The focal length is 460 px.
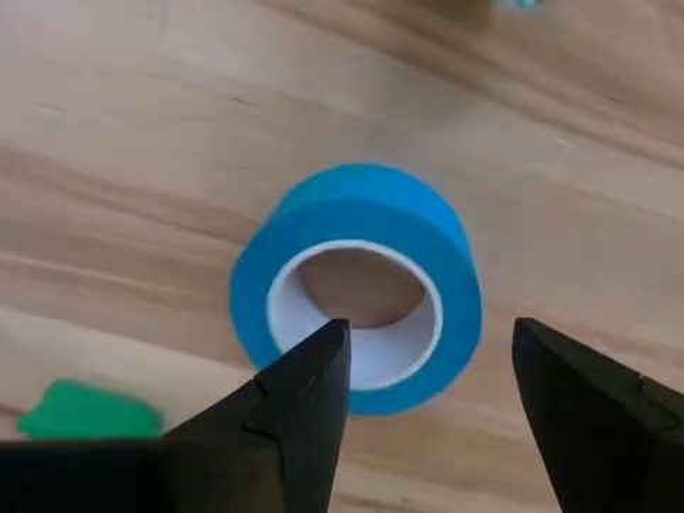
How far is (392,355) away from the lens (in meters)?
0.125

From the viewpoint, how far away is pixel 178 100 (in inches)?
4.64

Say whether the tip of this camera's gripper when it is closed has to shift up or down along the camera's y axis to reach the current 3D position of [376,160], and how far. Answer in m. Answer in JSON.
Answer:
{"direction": "up", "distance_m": 0.043}

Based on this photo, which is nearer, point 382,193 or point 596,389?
point 596,389

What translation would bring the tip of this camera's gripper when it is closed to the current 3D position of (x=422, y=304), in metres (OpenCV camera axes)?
(0.000, -0.005, 0.023)

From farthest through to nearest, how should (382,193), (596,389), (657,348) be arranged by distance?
1. (657,348)
2. (382,193)
3. (596,389)

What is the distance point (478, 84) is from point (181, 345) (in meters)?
0.117

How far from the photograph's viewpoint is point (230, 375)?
15.5 cm

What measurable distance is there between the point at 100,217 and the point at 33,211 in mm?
19

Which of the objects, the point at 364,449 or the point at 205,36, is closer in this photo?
the point at 205,36

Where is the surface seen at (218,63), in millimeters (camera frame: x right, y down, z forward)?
(-29, -45, 112)

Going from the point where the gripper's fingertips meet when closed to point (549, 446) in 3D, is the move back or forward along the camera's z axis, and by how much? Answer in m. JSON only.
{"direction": "back", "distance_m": 0.023}

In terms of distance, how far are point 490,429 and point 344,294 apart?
0.069m

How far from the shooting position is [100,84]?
0.391 feet

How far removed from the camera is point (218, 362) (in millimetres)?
153

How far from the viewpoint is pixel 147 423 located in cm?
16.6

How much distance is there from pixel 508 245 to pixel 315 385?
70mm

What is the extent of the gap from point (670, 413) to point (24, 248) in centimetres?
16.3

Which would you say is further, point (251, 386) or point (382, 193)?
point (382, 193)

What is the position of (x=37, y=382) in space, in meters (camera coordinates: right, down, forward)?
(-0.103, 0.043, 0.169)

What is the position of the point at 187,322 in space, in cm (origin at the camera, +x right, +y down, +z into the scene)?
(-4.7, 2.0, 14.8)

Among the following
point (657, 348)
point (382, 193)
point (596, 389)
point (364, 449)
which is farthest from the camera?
point (364, 449)

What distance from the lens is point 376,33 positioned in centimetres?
10.3

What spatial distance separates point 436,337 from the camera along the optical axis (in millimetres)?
111

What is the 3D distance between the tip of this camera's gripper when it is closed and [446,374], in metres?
0.015

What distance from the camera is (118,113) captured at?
122 mm

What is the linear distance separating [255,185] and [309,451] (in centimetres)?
7.3
